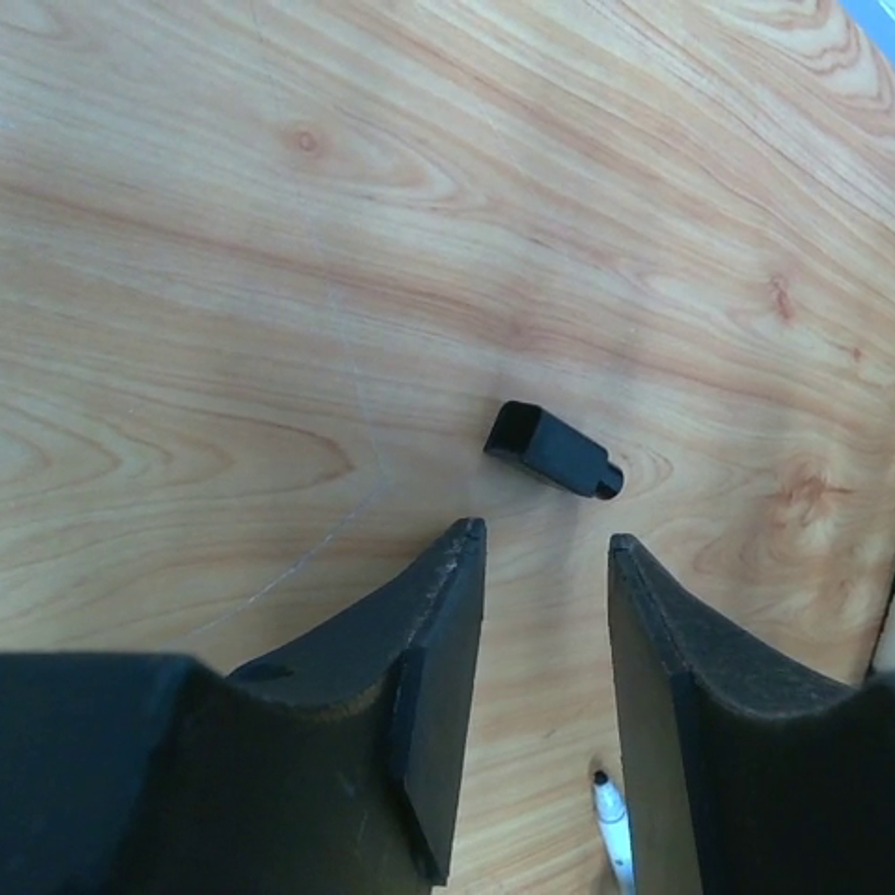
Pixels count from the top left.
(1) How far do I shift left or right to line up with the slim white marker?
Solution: 1.9 cm to the right
